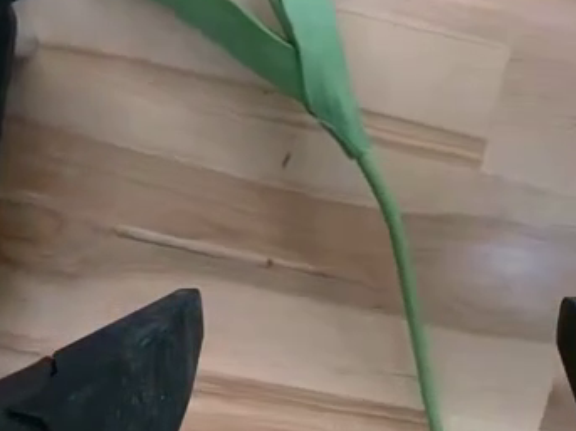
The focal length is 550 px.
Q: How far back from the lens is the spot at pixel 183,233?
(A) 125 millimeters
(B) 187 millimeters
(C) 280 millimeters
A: (B) 187 millimeters
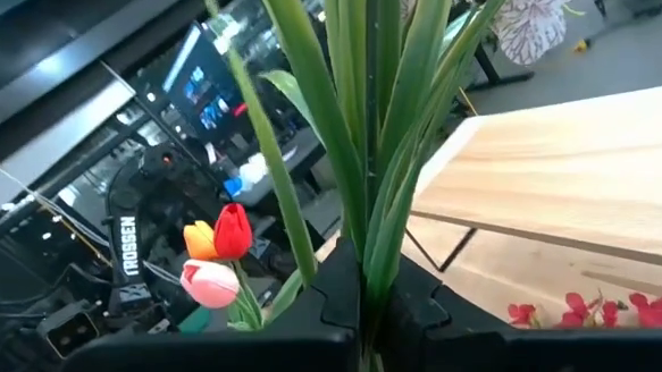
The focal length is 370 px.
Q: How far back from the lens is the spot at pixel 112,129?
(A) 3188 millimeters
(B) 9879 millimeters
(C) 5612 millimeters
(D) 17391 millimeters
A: (A) 3188 millimeters
